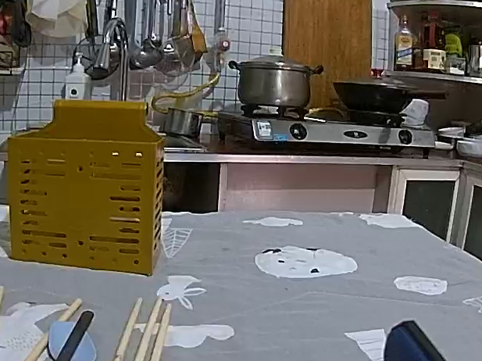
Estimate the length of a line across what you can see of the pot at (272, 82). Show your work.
Actual size ≈ 16.5 cm
Opposite edges: (274, 107), (276, 56)
Size in pixels = √((276 - 274)² + (107 - 56)²) = 51 px
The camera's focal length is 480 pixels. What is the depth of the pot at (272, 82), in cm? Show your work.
Distance from the camera = focal length × actual size / size in pixels = 480 × 16.5 / 51 = 155.3 cm
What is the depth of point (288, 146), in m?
1.400
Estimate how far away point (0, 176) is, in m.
1.727
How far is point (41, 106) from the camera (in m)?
1.704
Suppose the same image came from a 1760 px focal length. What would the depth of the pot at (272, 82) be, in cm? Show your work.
Distance from the camera = focal length × actual size / size in pixels = 1760 × 16.5 / 51 = 569.4 cm
